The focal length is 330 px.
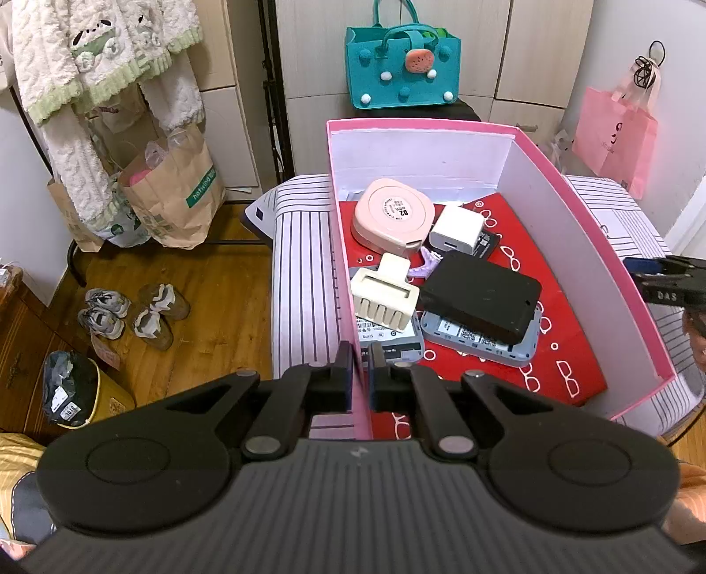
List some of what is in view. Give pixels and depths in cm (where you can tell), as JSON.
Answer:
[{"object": "pink box", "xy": [344, 247]}, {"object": "pink bag", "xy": [613, 132], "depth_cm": 71.4}, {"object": "black flat box", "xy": [480, 298], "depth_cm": 24.3}, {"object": "white charger", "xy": [454, 230], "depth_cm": 29.6}, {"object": "pink round case", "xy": [391, 214], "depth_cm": 30.2}]

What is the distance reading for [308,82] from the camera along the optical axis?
0.88 m

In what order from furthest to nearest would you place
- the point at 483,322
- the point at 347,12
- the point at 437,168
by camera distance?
1. the point at 347,12
2. the point at 437,168
3. the point at 483,322

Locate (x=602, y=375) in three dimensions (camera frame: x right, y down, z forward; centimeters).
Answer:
(20.0, 8.4, 20.4)

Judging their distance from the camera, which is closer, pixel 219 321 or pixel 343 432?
pixel 343 432

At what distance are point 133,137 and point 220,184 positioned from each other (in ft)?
1.46

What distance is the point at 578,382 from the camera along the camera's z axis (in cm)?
20.9

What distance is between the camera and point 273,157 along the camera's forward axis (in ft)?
4.34

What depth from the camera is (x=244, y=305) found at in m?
1.06

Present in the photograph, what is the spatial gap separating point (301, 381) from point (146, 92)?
1094mm

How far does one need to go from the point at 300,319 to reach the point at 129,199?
0.88 m

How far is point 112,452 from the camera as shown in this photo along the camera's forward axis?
47mm

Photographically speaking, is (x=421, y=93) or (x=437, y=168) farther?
(x=421, y=93)

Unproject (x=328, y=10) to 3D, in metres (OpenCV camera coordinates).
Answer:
(-0.082, -0.728, 0.694)

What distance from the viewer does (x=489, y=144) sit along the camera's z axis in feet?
1.03

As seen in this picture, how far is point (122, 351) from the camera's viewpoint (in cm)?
92.6

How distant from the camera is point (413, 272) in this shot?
299 millimetres

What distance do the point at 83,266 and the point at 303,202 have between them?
4.675 feet
